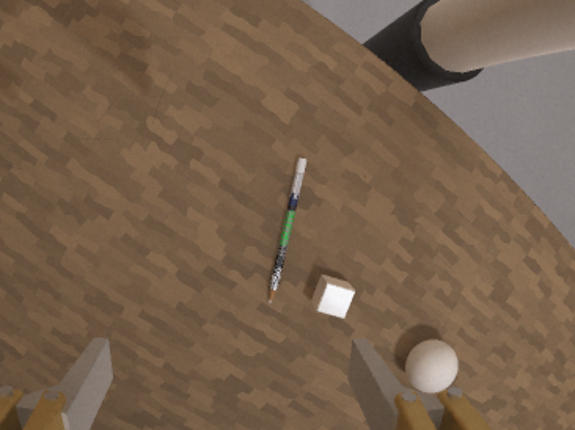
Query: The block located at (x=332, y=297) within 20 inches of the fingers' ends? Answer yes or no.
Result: yes
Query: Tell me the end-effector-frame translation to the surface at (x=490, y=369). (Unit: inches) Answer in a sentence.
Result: It's 12.2 inches to the right, 7.0 inches down and 10.0 inches forward.
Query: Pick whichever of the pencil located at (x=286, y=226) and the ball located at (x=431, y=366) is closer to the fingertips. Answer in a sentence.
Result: The pencil is nearer.
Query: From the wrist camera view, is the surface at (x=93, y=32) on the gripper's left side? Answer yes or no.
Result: yes
